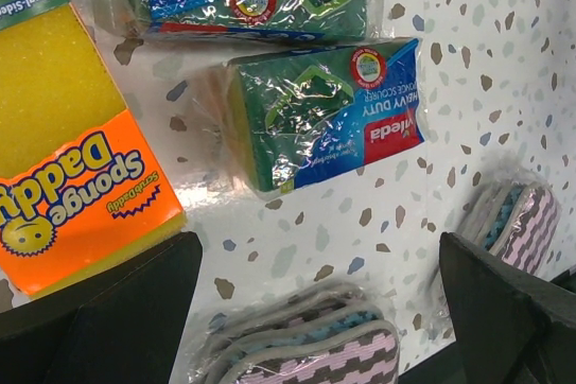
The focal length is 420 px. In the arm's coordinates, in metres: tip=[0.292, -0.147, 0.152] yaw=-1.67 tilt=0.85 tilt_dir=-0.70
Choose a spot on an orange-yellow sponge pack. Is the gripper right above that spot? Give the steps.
Orange-yellow sponge pack: at (85, 198)
Where the gripper would land: (205, 177)
Gap right in the picture: about -0.068 m
Gap up in the picture: about 0.009 m, after correcting for the viewing angle (in raw pixels, the point is below the landing spot)
Picture right, in the arm's axes = (cos(yaw), sin(yaw)) = (cos(-1.67), sin(-1.67)) = (-0.099, -0.995)
Picture up, in the arm's axes = (-sin(yaw), cos(yaw)) = (0.995, -0.099)
Move = gap right * picture right + gap up * picture up = -0.068 * (-0.099, -0.995) + 0.009 * (0.995, -0.099) = (0.016, 0.067) m
New position = tip + move = (0.292, -0.147) + (0.016, 0.067) = (0.308, -0.080) m
Length of the move = sqrt(0.016^2 + 0.067^2) = 0.069 m
Lined up (within 0.02 m)? 0.069 >= 0.02, so no
